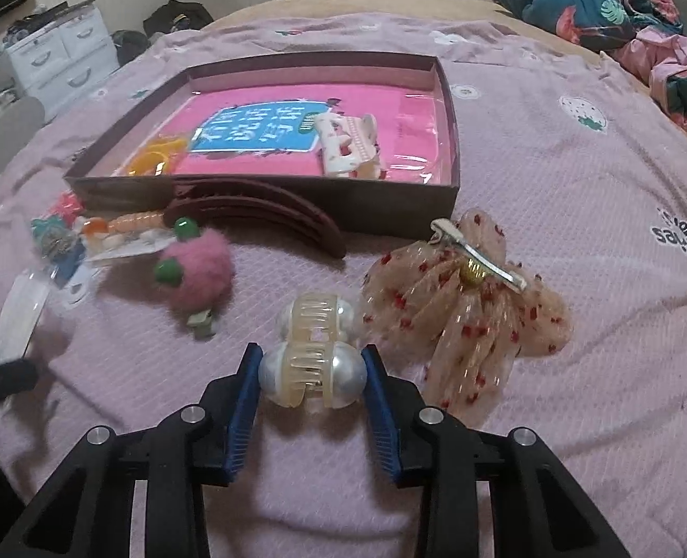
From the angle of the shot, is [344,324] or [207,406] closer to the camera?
[207,406]

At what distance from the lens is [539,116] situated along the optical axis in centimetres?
23.9

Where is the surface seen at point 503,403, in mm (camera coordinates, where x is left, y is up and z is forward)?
(-66, -50, 113)

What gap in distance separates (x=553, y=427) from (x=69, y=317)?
265 mm

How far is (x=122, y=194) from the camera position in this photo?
0.607 feet

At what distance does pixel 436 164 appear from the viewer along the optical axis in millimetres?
208

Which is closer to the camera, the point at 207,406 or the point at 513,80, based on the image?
the point at 207,406

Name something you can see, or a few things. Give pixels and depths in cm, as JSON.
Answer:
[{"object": "bow clip", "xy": [466, 296], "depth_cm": 11.2}, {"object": "pearl clip", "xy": [311, 367], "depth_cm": 10.1}]

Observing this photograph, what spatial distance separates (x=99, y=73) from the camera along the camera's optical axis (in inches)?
36.41

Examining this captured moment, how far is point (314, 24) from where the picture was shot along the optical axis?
0.466 metres

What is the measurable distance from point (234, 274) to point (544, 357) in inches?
6.18

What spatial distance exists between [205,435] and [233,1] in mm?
3645

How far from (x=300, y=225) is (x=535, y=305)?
0.117 meters

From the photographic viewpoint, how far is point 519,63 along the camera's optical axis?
338 mm

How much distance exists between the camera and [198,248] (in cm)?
13.7

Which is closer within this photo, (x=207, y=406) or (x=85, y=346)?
(x=207, y=406)

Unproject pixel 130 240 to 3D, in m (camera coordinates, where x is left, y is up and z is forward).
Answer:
(0.130, 0.023, 0.166)

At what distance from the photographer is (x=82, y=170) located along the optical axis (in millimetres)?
208
